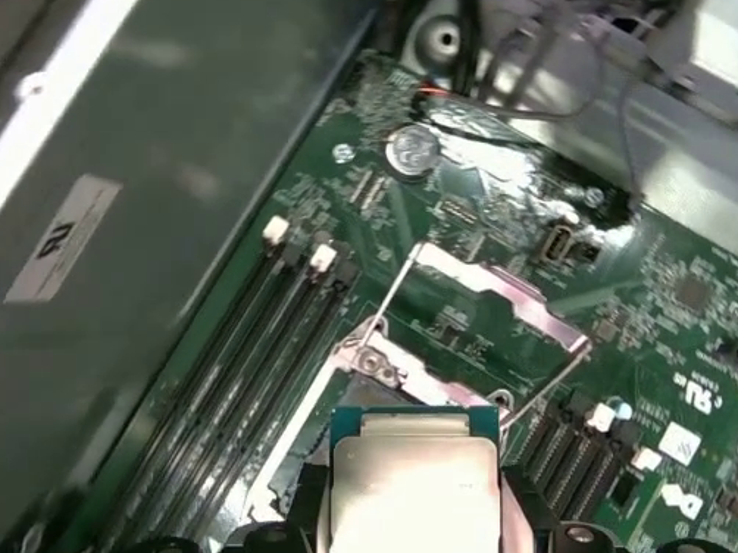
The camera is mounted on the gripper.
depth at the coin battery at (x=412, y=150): 22.6 cm.
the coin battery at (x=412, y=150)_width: 2.1 cm.
